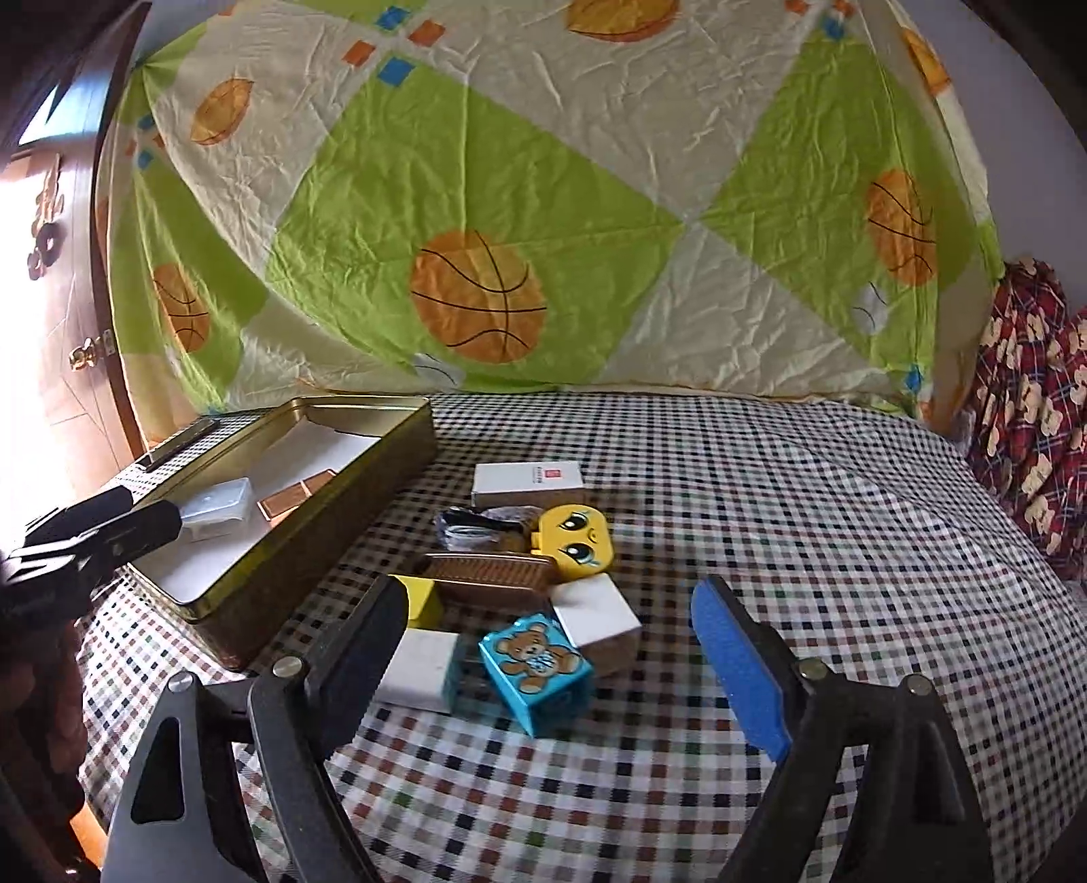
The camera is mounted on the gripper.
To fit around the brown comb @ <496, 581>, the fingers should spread 3 cm.
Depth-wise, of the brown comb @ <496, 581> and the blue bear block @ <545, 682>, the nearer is the blue bear block.
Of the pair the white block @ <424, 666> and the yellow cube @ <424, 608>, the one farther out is the yellow cube.
